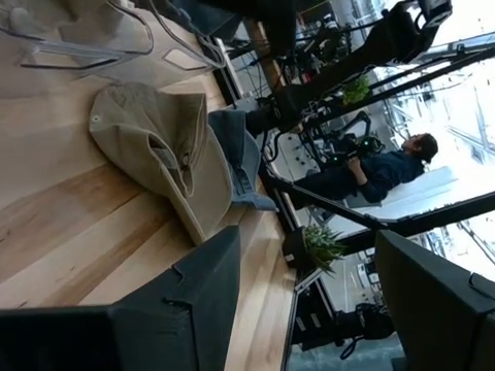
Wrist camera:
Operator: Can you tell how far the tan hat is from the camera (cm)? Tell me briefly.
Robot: Roughly 35.6 centimetres.
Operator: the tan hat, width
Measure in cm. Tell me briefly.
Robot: Around 21.5 centimetres across.
